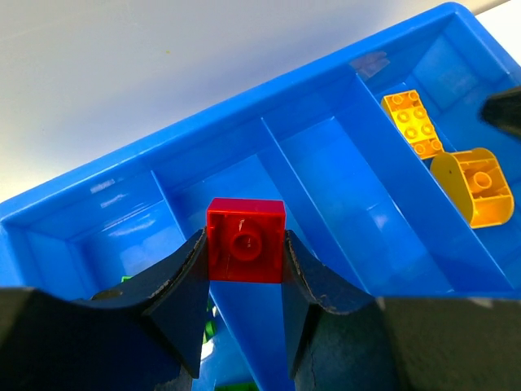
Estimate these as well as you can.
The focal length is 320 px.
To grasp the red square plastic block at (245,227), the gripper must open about 2.9 centimetres.
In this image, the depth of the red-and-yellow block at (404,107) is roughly 27.6 centimetres.
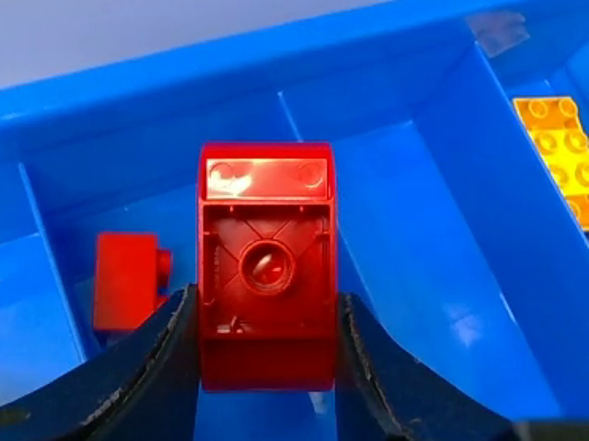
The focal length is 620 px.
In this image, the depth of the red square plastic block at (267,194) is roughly 13.5 centimetres.
